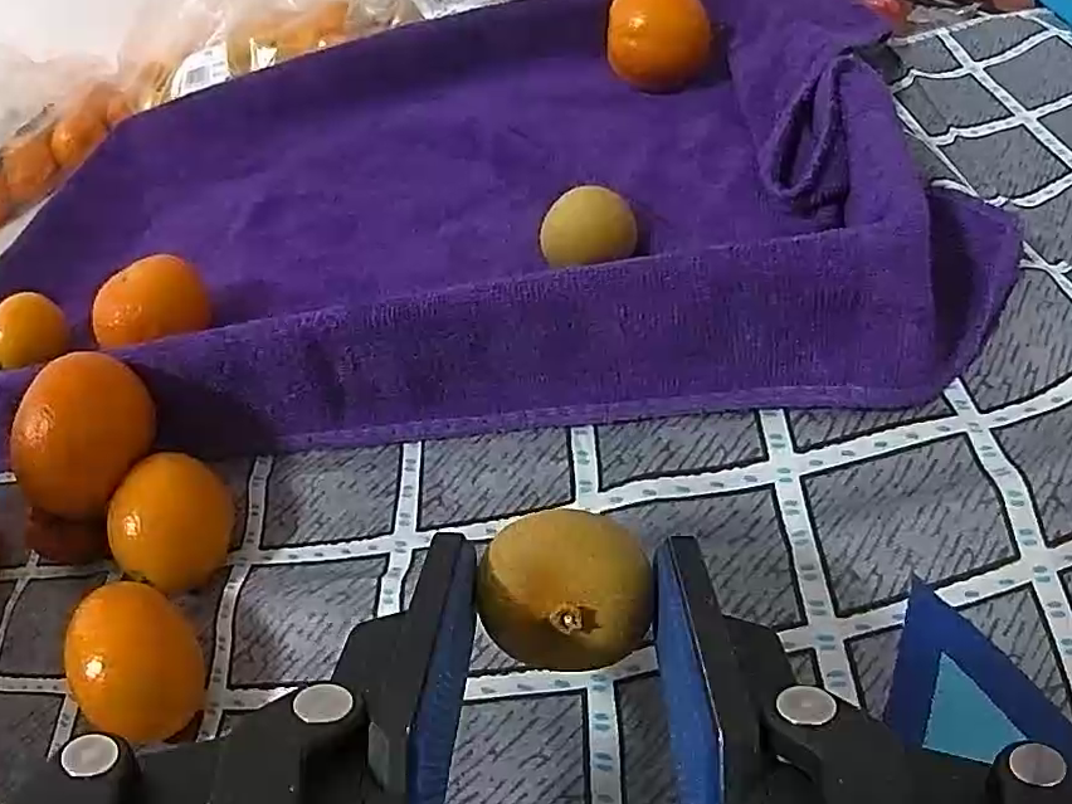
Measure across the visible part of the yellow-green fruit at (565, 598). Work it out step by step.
True size ~ 2.5 cm
Edge pixels: (565, 508), (565, 671)
Apparent size = 671 - 508 = 163 px
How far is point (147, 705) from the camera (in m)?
0.125
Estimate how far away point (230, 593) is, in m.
0.161
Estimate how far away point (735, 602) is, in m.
0.135
